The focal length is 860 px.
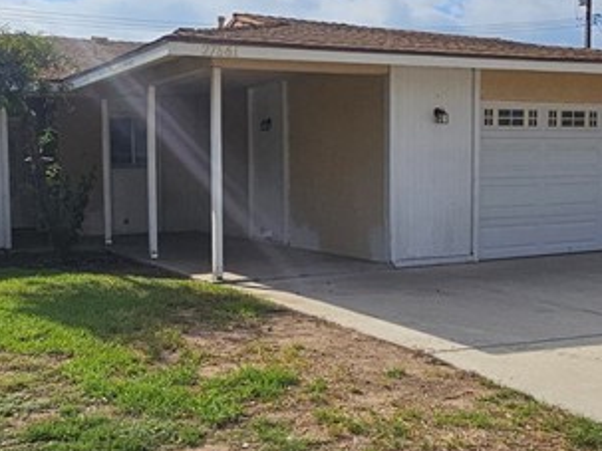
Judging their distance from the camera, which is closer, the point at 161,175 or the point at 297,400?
the point at 297,400

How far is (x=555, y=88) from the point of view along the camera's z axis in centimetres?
1273

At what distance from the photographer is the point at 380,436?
4.49 m

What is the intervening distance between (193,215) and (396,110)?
248 inches

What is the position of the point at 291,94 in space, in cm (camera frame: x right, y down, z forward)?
(-19, -200, 1319)

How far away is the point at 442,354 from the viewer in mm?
6397

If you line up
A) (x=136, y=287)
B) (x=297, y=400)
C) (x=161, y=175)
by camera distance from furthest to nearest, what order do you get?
1. (x=161, y=175)
2. (x=136, y=287)
3. (x=297, y=400)

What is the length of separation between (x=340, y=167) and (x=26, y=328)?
20.7 feet

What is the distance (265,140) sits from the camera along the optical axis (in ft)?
46.5

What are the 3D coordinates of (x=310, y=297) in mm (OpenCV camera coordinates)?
(74, 740, 8958)

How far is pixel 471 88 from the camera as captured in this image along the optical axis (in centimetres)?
1179

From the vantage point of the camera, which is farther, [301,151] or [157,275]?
[301,151]

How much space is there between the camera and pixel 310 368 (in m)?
5.85

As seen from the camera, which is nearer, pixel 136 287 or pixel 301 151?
pixel 136 287

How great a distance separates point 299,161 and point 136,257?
2.86 metres

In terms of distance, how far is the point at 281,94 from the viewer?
44.2ft

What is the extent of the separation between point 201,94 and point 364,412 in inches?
448

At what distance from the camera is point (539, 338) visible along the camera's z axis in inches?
278

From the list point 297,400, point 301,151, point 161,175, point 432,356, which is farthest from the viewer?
point 161,175

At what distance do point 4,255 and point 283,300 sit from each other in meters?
5.53

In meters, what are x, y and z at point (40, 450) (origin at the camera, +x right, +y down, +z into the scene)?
(-1.25, 1.07, 4.02)

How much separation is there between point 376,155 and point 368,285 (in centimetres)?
227

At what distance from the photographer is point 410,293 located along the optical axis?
9.27 metres
